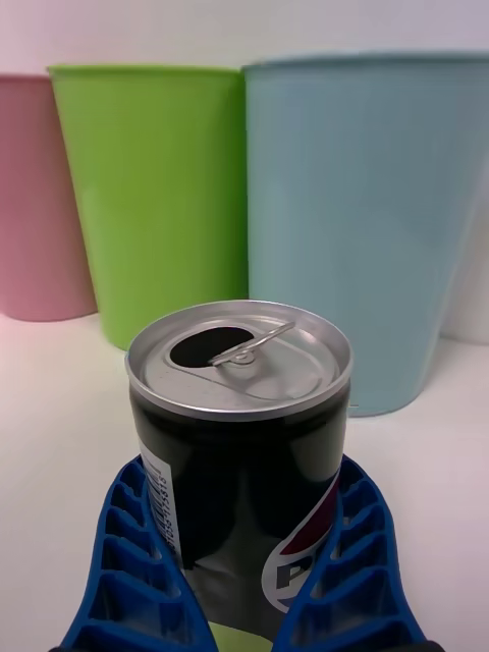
Judging by eye, point 76,342 is 392 mm from the camera.
The depth of point 420,573 is 196 mm.
Point 432,432 is at a depth of 280 mm.
The distance from point 333,72 to point 420,573 is 247 mm.
From the lens, point 333,72 is about 189 mm away.
From where the picture was taken, point 60,481 is about 246 mm away.
Measured point to point, point 60,481 and point 76,342 are 174 mm apart.
For point 403,445 versus point 166,38, the deeper object is point 166,38.
